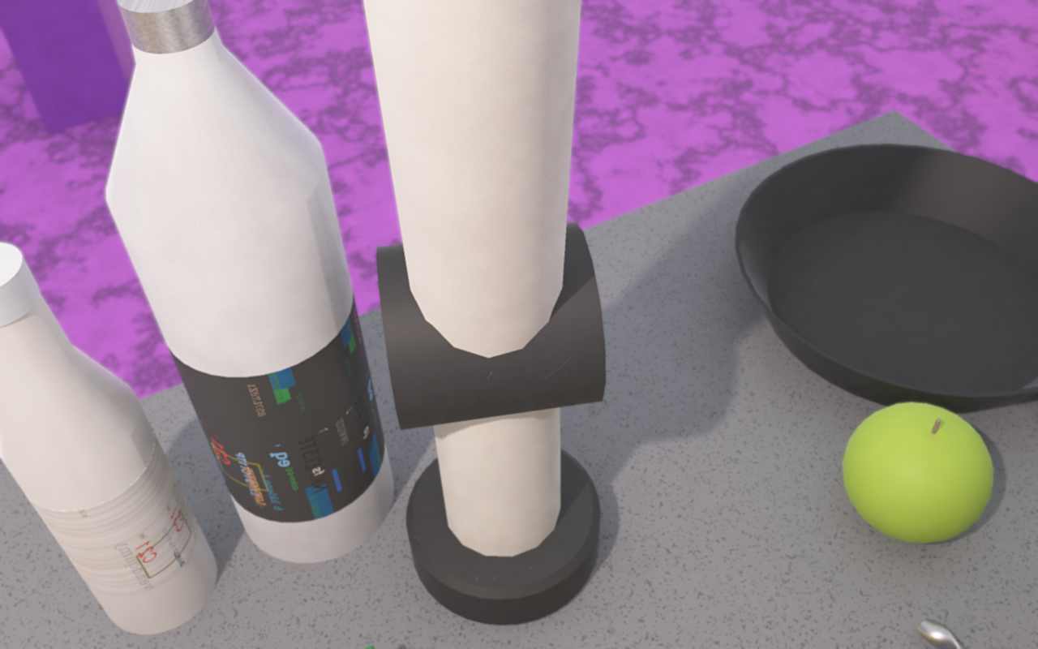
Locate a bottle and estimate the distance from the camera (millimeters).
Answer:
(95, 467), 417 millimeters

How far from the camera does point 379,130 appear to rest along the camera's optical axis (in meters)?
2.44

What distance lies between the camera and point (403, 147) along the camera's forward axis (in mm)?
297

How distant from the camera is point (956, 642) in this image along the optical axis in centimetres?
48.3

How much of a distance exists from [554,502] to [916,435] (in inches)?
7.42

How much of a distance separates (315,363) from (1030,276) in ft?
1.64

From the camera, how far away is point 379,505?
1.783 ft

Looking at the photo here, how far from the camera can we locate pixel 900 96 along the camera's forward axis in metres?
2.46

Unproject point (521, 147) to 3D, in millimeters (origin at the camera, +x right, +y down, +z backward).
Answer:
(1, -52, -287)

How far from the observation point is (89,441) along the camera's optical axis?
0.41 m

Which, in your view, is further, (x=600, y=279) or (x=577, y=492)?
(x=600, y=279)

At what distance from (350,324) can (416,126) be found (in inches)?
7.36

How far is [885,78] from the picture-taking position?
8.289 feet

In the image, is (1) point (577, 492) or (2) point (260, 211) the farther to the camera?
(1) point (577, 492)

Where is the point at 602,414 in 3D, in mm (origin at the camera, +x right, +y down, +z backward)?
(51, 55, -604)

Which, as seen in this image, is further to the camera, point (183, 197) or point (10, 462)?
point (10, 462)

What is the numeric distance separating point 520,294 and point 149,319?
1808mm

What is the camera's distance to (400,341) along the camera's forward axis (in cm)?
37.8
